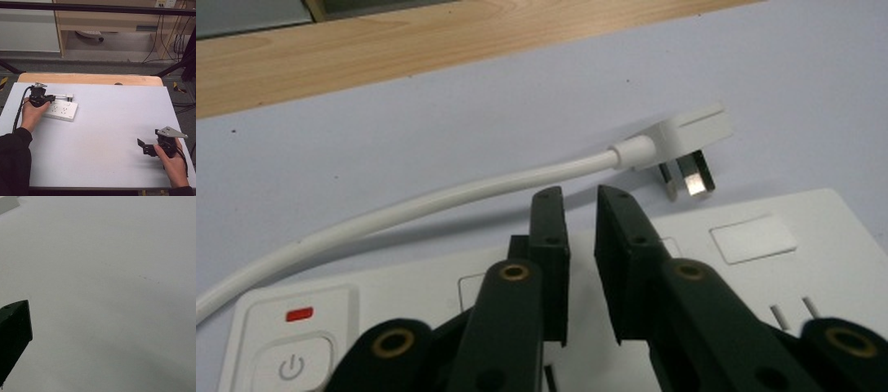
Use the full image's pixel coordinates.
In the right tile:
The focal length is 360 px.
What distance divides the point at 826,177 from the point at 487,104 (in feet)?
0.585

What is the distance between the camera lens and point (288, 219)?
0.142 meters

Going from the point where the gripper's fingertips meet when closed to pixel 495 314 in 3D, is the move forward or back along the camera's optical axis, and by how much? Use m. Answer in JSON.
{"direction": "back", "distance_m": 0.054}

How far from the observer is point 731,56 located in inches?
8.98

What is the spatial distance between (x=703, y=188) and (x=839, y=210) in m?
0.051

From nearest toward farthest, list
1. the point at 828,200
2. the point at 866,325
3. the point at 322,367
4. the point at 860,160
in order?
the point at 322,367 → the point at 866,325 → the point at 828,200 → the point at 860,160

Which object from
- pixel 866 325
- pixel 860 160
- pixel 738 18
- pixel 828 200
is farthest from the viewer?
pixel 738 18

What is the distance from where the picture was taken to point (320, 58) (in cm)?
22.3

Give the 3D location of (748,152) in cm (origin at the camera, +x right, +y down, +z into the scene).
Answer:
(10.8, -2.3, 18.4)

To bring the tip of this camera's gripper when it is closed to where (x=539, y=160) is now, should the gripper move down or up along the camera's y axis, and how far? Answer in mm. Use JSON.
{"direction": "up", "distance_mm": 24}

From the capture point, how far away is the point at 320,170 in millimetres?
155

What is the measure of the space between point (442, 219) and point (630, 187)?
0.086 meters

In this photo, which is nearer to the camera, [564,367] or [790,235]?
[564,367]

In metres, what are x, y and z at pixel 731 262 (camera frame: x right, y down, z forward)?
(0.065, 0.022, 0.120)

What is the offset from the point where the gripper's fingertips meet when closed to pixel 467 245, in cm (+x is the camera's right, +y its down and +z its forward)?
(-4.0, 1.3, 3.0)

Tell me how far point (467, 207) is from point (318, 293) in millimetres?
65

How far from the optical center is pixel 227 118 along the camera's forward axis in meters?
0.164

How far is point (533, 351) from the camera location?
0.171 ft

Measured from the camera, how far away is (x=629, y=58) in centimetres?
21.7

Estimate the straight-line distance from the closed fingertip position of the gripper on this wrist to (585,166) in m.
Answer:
0.032

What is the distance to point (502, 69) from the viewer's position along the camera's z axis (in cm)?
20.1

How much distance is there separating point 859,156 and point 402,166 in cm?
23.6

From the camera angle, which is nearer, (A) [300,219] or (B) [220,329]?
(B) [220,329]

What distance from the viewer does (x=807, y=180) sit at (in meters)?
0.177

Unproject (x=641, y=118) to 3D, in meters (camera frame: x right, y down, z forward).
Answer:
(0.054, -0.042, 0.190)

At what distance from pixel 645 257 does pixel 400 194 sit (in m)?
0.114

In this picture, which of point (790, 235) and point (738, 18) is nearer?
point (790, 235)
